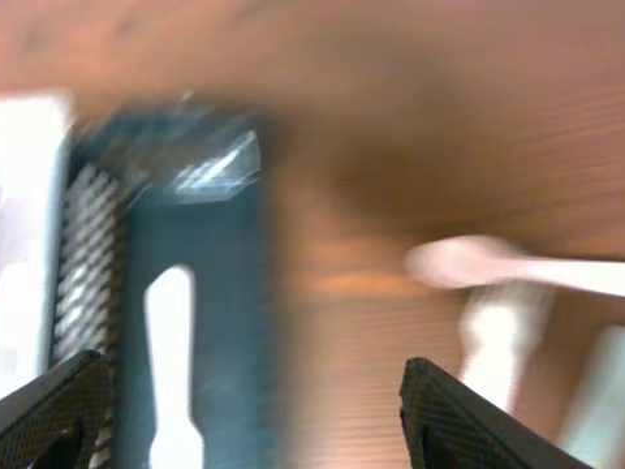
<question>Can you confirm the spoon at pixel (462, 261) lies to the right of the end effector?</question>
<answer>Yes</answer>
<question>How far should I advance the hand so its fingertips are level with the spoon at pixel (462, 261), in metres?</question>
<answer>0.193</answer>
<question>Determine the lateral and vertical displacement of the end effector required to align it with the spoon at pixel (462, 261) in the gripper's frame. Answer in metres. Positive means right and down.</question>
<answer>0.148, 0.071</answer>
